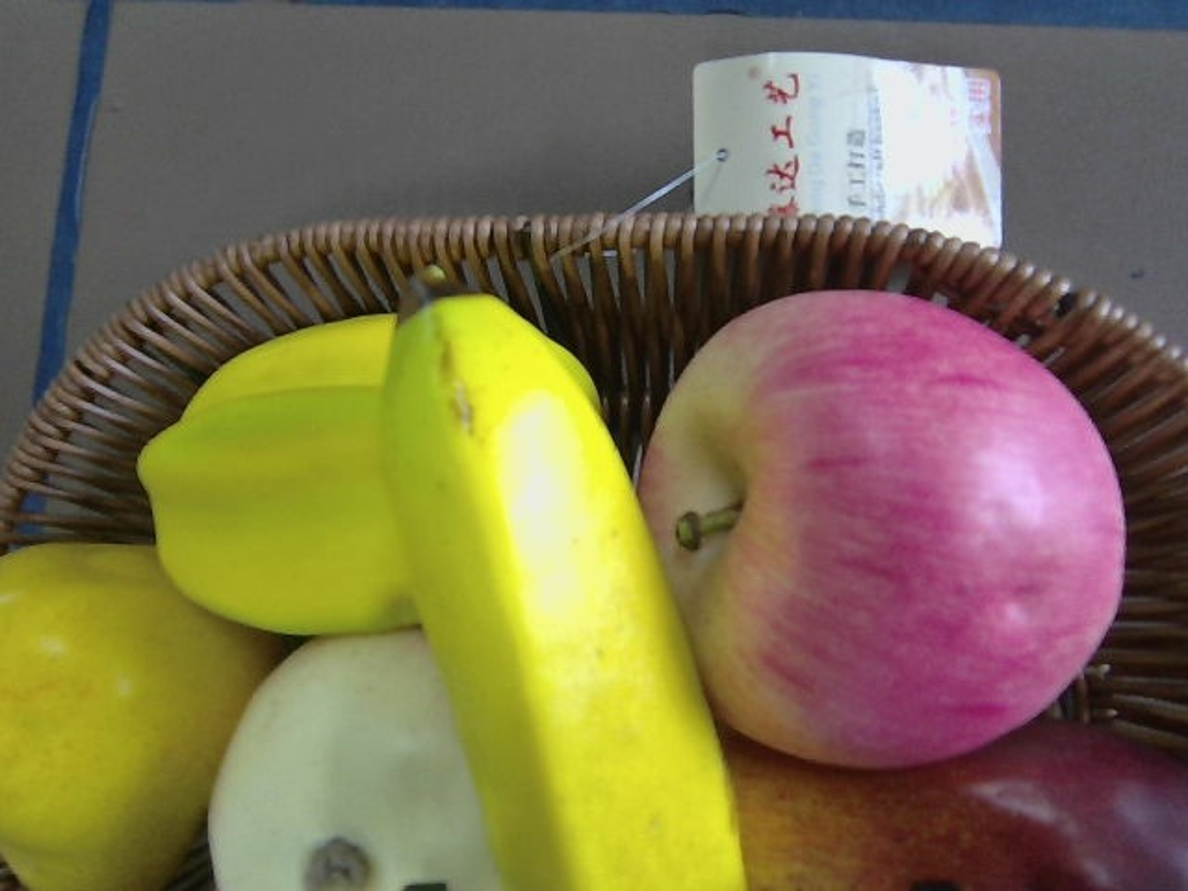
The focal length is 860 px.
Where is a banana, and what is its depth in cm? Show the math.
Position in the image: (542, 598)
Edges: (432, 644), (662, 571)
Apparent size = √((662 - 432)² + (644 - 571)²) = 241 px
Physical size ≈ 3.8 cm
Distance from the camera = focal length · physical size / apparent size = 860 · 3.8 / 241 = 13.6 cm
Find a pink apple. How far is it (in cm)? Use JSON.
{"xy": [910, 583], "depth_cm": 12.1}
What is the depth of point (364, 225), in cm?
19.1
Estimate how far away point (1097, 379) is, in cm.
16.0
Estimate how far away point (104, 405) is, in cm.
21.5
